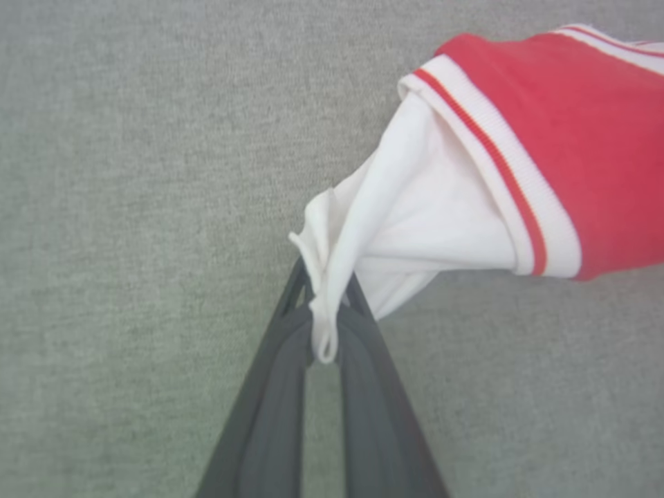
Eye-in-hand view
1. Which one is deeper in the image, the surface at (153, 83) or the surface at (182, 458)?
the surface at (153, 83)
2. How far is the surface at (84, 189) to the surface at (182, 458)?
4.1 in
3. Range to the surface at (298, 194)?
5.1 in
